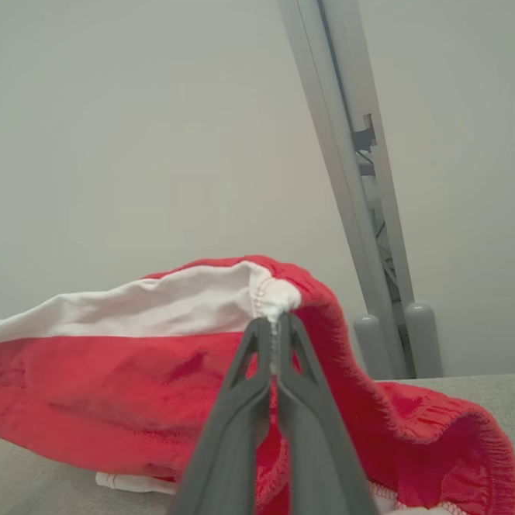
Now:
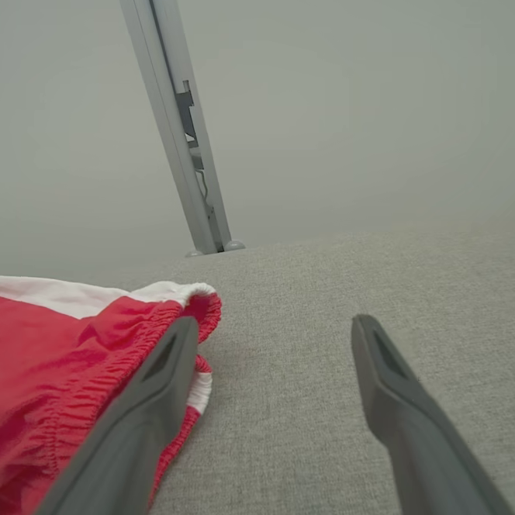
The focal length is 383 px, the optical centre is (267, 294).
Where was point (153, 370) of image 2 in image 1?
on the gripper
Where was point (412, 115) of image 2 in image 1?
out of view
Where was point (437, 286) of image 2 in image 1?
out of view
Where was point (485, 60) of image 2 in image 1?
out of view
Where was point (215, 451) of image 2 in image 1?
out of view
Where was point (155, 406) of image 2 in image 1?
on the gripper
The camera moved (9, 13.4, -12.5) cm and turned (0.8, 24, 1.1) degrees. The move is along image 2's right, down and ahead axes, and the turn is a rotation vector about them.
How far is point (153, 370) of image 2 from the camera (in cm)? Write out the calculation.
Match in image 1: it moves with the camera, so can't triangulate
Depth by eye: about 8.6 cm
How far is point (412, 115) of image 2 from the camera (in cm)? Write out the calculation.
Match in image 1: out of view, so can't triangulate
Depth by eye: about 58.5 cm
